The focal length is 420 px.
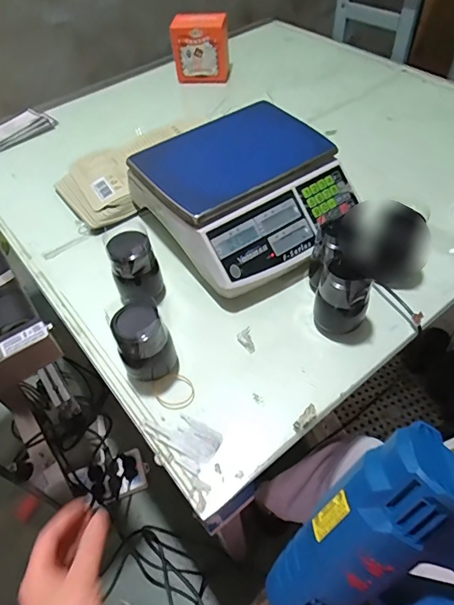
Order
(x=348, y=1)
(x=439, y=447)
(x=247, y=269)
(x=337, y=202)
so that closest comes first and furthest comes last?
(x=439, y=447)
(x=247, y=269)
(x=337, y=202)
(x=348, y=1)

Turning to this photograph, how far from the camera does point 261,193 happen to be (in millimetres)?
617

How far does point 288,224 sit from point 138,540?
80.1cm

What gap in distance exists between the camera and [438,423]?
1080 millimetres

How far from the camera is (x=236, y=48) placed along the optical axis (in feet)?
4.835

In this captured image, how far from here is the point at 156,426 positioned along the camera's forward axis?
0.511 metres

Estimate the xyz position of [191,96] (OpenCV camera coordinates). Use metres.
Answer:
(-0.095, -0.549, 1.134)

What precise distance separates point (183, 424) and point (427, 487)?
12.00 inches

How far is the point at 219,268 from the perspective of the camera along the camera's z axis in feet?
1.916

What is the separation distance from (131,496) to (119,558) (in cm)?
12.9

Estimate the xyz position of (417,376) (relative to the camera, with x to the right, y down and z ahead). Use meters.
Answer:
(0.509, 0.197, 1.137)

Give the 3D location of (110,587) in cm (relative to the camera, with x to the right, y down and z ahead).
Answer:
(-24.9, 60.9, 90.9)

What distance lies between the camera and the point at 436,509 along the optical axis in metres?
0.258

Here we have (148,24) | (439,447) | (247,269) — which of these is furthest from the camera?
(148,24)

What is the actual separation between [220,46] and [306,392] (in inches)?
35.12

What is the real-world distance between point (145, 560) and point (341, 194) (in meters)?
0.877

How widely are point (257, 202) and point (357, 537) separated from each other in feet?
1.473

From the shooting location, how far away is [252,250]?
0.600m

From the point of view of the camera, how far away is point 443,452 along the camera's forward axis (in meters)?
0.296

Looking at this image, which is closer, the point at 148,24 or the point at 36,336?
the point at 36,336

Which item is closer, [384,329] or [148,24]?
[384,329]

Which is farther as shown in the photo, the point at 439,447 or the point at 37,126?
the point at 37,126

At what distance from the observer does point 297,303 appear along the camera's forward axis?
627 mm
